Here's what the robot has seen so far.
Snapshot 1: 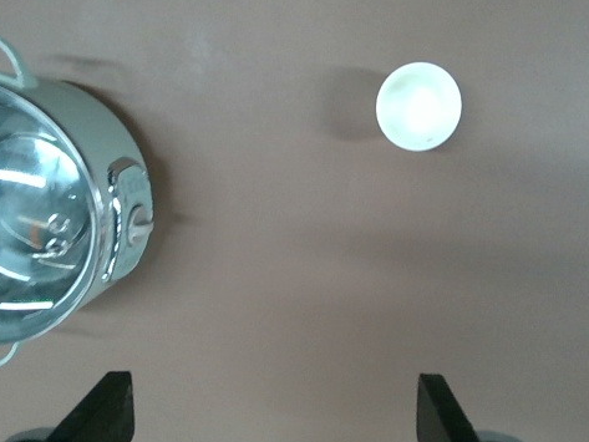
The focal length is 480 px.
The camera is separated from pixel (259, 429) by 61.0 cm.
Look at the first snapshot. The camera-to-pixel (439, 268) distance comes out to 54.9 cm.
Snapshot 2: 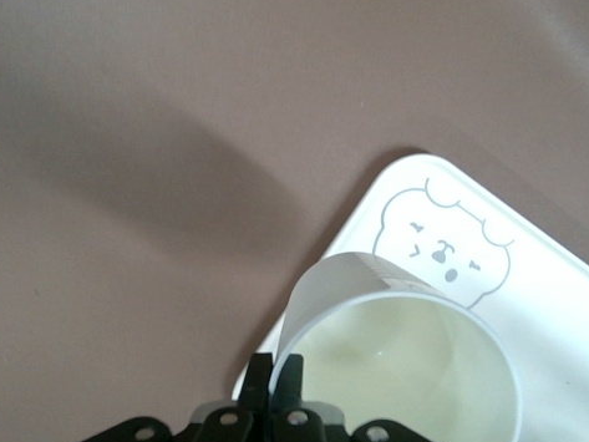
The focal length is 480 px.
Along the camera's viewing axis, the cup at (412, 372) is 20.1 cm out.
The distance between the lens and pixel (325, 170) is 29.7 cm.
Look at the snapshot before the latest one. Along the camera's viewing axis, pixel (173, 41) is 51.0 cm out.
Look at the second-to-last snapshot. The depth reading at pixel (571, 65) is 49.1 cm.
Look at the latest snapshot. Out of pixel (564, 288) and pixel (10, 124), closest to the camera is pixel (10, 124).
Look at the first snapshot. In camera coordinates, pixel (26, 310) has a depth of 48.7 cm.
